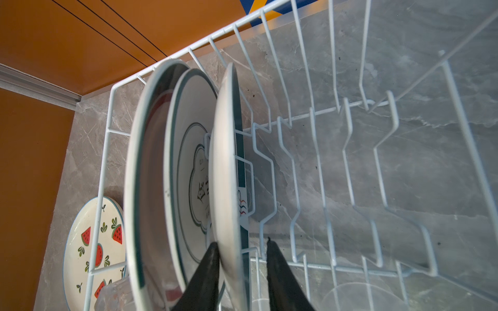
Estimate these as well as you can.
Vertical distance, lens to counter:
8.9 inches
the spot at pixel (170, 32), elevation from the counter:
1.2 inches
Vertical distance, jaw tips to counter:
5.2 inches
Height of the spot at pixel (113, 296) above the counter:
4.4 inches
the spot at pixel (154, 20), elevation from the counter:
2.4 inches
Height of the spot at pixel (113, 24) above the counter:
3.4 inches
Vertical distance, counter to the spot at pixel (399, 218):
0.0 inches
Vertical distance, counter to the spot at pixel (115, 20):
3.5 inches
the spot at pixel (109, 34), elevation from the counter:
3.0 inches
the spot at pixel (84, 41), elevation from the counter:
3.5 inches
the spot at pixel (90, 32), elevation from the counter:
3.8 inches
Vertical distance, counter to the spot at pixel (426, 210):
0.0 inches
